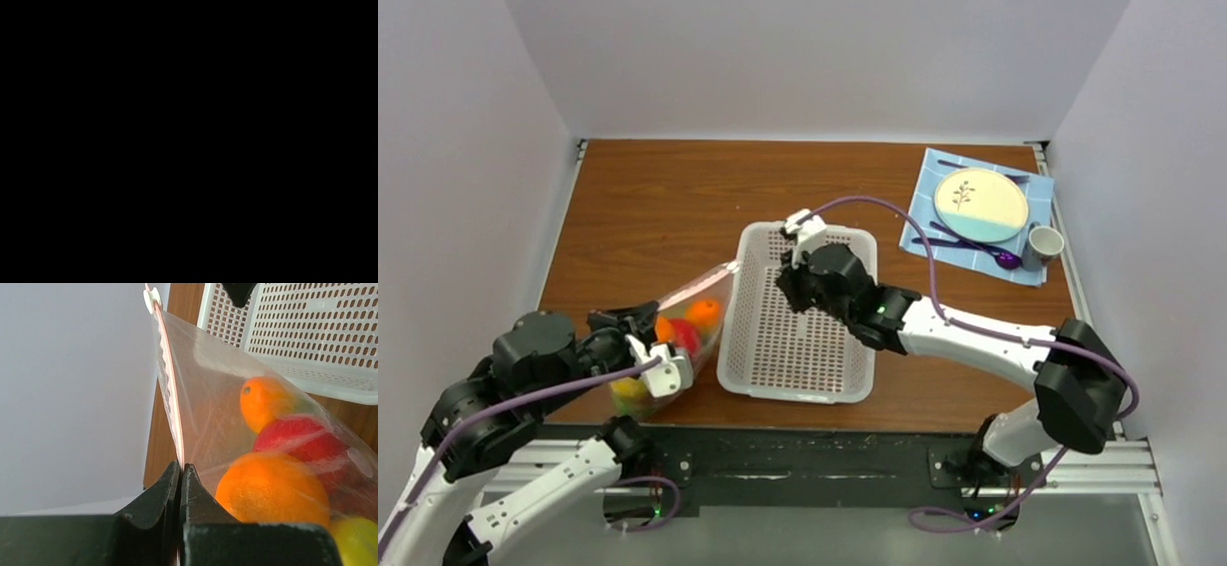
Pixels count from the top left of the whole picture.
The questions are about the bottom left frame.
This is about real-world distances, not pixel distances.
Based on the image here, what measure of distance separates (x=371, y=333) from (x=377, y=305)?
3.7cm

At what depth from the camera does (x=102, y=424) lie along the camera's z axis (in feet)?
2.479

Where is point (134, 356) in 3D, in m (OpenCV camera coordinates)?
(-0.168, -0.209, 0.762)

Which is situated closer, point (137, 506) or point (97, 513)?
point (137, 506)

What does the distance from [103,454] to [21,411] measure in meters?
0.251

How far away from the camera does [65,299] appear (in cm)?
62.6

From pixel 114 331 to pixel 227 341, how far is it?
380 mm

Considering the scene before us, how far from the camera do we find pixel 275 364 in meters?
0.448

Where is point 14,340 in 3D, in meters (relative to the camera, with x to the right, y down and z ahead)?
(-0.412, -0.197, 0.588)

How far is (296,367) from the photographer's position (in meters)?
0.416

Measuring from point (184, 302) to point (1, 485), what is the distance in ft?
2.255

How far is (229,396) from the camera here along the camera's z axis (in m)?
0.228

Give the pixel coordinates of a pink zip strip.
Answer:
[172, 395]

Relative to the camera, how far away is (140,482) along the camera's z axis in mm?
882

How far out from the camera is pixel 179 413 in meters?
0.147

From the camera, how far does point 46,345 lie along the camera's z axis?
626mm

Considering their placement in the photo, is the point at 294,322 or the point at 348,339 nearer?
the point at 348,339

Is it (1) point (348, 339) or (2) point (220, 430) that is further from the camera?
(1) point (348, 339)

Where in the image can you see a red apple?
(299,440)
